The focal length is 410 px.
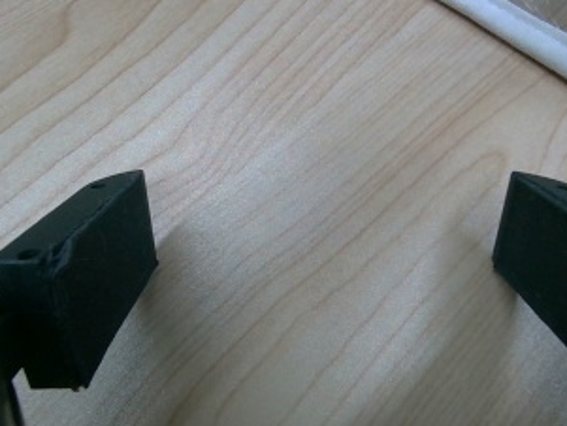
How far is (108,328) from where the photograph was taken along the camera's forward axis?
0.252 feet

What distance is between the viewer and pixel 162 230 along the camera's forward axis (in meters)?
0.110

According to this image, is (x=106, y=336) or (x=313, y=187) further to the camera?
(x=313, y=187)

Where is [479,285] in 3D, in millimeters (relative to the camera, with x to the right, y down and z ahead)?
(51, 19, 104)

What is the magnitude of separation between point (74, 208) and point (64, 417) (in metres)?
0.052

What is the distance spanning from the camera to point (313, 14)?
0.137 m

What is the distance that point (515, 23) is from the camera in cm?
12.7

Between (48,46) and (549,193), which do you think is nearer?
(549,193)

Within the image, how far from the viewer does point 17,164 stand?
11.7 centimetres

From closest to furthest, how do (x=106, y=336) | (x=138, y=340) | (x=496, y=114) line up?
(x=106, y=336), (x=138, y=340), (x=496, y=114)

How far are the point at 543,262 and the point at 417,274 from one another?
0.103ft

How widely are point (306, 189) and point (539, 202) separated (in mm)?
57

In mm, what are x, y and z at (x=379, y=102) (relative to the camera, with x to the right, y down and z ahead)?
(30, -34, 124)

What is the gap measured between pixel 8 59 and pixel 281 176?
0.312 ft

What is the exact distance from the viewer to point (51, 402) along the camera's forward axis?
0.094 metres

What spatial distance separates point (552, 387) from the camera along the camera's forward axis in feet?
0.311

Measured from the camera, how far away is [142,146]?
0.391 ft

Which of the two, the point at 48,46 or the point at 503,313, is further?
the point at 48,46

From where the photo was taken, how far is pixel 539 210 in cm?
8.0

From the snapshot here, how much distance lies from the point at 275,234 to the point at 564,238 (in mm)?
65

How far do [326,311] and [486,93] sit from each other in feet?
0.278

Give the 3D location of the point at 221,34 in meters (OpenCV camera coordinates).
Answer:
(-0.020, -0.058, 0.134)

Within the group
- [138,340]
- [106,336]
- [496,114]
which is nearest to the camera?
[106,336]
